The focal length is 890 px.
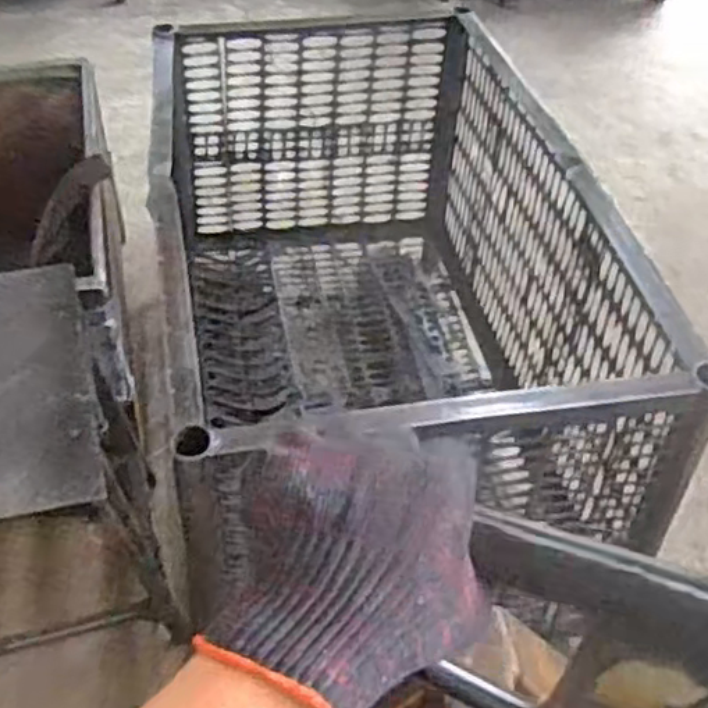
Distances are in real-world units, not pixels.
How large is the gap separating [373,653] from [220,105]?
164.2 cm

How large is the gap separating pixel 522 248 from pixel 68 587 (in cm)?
104.7

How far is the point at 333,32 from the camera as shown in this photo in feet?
5.88

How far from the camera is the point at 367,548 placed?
0.36m

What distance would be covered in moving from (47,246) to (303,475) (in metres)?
1.21

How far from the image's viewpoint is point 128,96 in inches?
109.54

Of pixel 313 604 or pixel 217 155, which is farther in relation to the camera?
pixel 217 155

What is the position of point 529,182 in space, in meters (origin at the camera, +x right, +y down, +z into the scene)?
(0.324, -0.321, 1.658)

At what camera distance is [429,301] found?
2.02m

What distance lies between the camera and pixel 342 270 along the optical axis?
2102 millimetres

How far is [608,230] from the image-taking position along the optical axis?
134.2 cm

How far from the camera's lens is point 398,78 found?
1888mm

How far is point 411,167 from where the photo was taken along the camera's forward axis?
6.726 ft

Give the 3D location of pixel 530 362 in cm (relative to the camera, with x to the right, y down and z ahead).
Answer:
(33.5, 1.2, 173.9)

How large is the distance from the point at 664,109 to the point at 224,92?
4.846 ft

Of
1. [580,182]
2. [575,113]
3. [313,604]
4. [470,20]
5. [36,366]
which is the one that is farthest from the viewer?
[575,113]

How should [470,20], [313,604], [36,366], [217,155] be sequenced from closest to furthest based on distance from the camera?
[313,604] → [36,366] → [470,20] → [217,155]

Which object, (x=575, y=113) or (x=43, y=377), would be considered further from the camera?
(x=575, y=113)

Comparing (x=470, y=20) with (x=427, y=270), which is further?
(x=427, y=270)

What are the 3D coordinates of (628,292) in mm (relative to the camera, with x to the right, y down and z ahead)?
(404, -94, 1350)

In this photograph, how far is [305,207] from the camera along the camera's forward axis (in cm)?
209.1

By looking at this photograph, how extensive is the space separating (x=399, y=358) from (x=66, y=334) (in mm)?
869

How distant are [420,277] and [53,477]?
1147 mm
